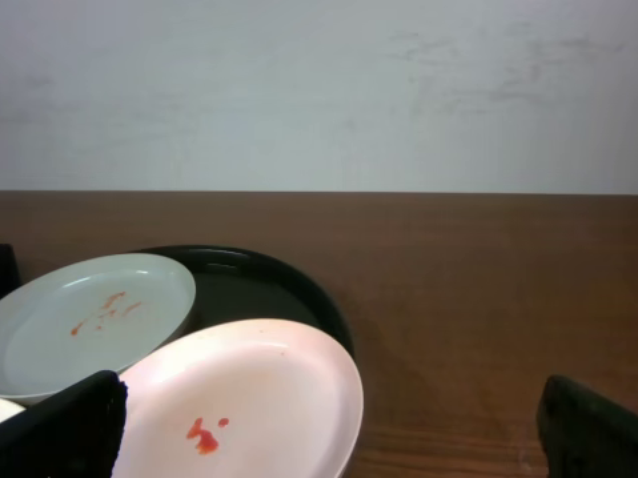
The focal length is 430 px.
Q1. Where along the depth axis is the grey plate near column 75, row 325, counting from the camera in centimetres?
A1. 39.6 cm

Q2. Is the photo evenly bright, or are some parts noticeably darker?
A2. It's uneven, with the upper background bright and the lower part of the view fairly dim.

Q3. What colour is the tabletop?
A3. Dark brown

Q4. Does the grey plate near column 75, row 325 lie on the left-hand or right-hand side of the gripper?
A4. Left

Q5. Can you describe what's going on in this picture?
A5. A pinkish-white plate and a paler one, both with reddish smears on them, sit at the left of a brown wooden surface, with a dark round item behind them. The right side of the surface is mostly empty, and a pale wall fills the background. Dark gripper fingers poke in at the lower left and right edges.

